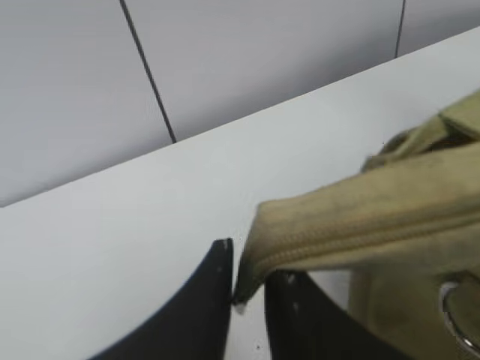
Operator: Is the tab strap at (259, 263) left or right of the gripper, and by how much?
Robot: right by 0.003 m
